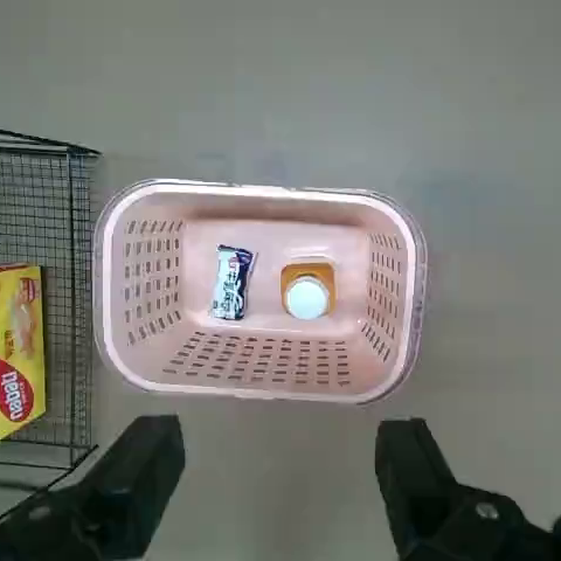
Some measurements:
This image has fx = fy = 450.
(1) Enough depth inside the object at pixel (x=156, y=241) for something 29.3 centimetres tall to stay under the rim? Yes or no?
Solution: No.
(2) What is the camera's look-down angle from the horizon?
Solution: Around 81 degrees.
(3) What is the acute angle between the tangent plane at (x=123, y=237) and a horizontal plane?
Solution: Around 86 degrees.
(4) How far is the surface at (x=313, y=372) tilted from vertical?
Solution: Around 4 degrees.
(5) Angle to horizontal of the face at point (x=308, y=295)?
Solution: Around 9 degrees.
